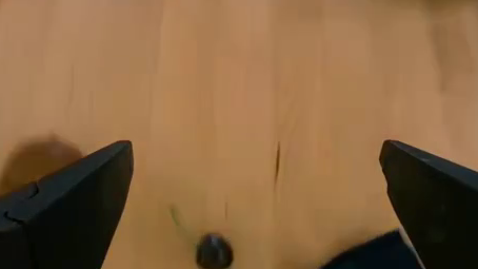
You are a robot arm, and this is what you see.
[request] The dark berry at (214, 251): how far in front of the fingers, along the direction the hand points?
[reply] 8.1 cm ahead.
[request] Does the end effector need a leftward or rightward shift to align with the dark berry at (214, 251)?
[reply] My answer: left.
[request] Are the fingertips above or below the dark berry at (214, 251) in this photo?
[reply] The fingertips appear above the dark berry at (214, 251) in the photo.
